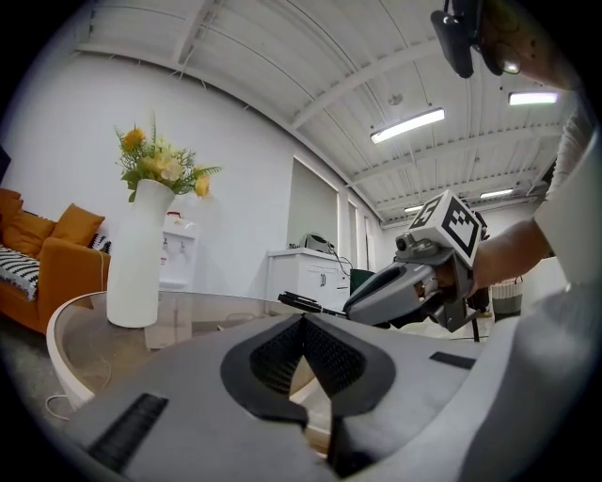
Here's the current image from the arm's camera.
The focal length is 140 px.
How far apart are pixel 228,277 and pixel 209,203 in real space, point to point? Answer: 0.71 m or so.
Depth estimate for pixel 361,168, please. Answer: I'd say 2.94 m.
I want to know how far pixel 231,221 is from the camera. Answer: About 1.32 m from the camera.
Estimate how far from the lens pixel 258,244 is. Answer: Somewhere near 1.50 m.
What's the camera depth reading for pixel 228,277? Answer: 1.22 m from the camera.
distance camera pixel 340,224 Answer: 3.06 m, roughly.
which one closer to camera, pixel 364,274 or pixel 209,203? Answer: Pixel 209,203 is closer to the camera.
